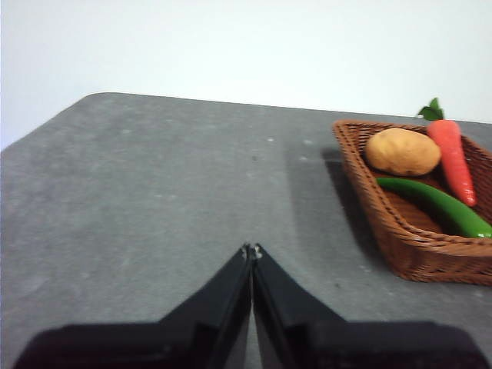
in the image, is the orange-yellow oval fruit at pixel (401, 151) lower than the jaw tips No.
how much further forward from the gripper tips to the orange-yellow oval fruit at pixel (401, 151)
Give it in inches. 13 in ahead.
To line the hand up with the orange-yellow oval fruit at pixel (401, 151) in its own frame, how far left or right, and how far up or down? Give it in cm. It's 19 cm right and 5 cm down.
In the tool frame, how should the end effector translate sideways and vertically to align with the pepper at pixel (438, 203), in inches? Shift 8 in right and 3 in down.
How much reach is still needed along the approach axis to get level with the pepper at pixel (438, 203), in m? The pepper at pixel (438, 203) is 0.24 m ahead.
